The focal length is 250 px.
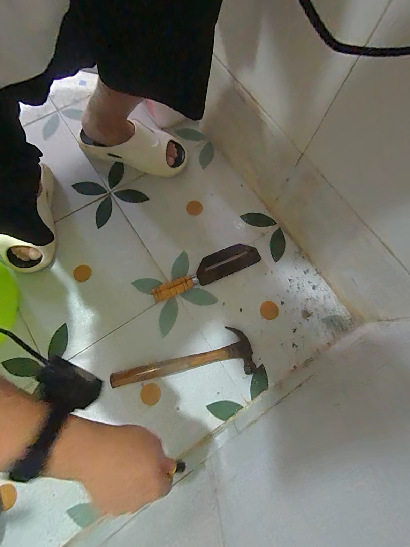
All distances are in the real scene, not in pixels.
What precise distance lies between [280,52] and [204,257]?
1.217ft

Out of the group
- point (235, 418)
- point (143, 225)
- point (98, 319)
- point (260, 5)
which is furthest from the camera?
point (143, 225)

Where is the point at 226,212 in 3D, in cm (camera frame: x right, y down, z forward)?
(5.2, -14.9, 60.5)

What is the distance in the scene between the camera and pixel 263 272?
1.866 feet

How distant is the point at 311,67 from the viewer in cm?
33.4

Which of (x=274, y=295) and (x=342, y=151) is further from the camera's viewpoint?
(x=274, y=295)

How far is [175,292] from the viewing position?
0.518 metres

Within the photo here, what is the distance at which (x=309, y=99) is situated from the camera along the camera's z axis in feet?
1.194

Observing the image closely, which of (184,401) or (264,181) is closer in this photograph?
(184,401)

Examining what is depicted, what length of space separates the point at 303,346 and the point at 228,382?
173mm

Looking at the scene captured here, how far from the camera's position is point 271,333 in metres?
0.521

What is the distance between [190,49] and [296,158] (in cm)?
23.5

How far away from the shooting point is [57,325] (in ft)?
1.787

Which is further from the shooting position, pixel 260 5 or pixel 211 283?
pixel 211 283

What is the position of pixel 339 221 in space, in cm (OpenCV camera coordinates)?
(23.9, -9.3, 43.7)

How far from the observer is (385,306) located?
444 millimetres

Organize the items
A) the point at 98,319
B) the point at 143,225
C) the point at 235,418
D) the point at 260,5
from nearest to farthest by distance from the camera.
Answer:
1. the point at 260,5
2. the point at 235,418
3. the point at 98,319
4. the point at 143,225

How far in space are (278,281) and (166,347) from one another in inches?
11.37

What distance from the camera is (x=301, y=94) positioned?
0.370m

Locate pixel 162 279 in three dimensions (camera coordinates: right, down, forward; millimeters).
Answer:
(-97, 14, 556)

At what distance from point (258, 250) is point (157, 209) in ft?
0.869

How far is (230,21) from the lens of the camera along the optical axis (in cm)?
38.7
